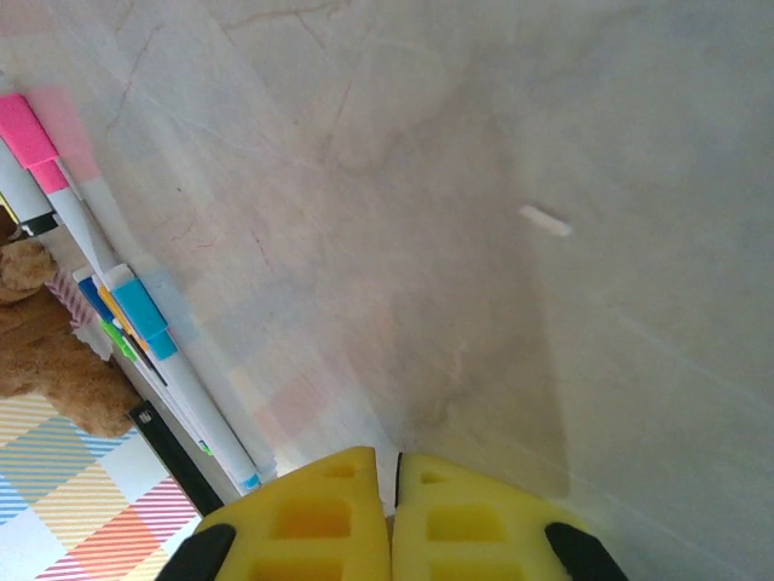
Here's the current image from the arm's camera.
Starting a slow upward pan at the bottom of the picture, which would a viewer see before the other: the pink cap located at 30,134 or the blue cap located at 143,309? The blue cap
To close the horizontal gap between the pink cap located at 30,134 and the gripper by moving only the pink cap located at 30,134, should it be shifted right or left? Right
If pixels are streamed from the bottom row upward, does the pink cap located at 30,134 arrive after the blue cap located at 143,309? Yes
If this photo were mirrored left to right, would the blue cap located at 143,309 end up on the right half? Yes
